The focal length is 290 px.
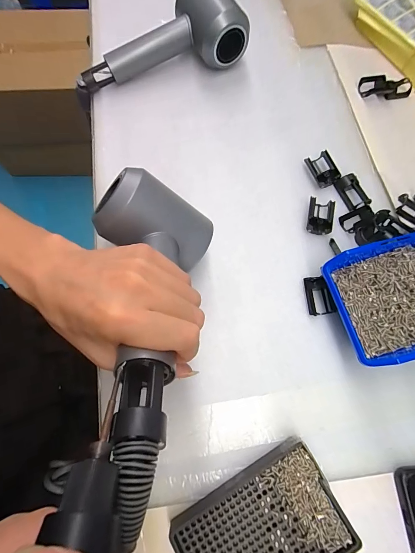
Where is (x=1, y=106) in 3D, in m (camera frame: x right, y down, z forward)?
(-0.666, -0.549, 0.942)

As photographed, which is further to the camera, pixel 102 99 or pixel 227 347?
pixel 102 99

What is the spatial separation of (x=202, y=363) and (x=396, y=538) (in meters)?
0.231

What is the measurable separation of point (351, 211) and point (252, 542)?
14.10 inches

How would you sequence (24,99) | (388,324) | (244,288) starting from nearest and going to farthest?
1. (388,324)
2. (244,288)
3. (24,99)

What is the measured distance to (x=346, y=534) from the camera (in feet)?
0.813

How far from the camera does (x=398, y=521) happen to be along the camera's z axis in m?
0.264

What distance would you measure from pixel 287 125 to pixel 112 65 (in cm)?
26.5

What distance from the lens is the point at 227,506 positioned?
25.8 cm

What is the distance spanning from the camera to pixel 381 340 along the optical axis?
28.0 cm

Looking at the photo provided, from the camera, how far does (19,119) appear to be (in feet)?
3.276

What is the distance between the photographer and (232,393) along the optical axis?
0.301 metres

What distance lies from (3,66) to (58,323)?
4.095ft

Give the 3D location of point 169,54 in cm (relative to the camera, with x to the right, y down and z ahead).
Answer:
(-5.6, -33.2, 43.7)

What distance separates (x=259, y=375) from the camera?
307 mm

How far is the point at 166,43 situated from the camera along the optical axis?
1.392 ft

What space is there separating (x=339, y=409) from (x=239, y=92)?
1.457 feet

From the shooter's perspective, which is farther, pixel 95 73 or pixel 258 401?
pixel 95 73

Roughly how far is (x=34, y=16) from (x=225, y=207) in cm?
116.3

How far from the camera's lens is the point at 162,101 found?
443 millimetres

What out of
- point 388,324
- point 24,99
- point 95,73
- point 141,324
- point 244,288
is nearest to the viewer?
point 141,324

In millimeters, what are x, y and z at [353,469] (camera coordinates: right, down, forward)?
(140, 184, 279)

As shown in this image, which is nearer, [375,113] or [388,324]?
[388,324]
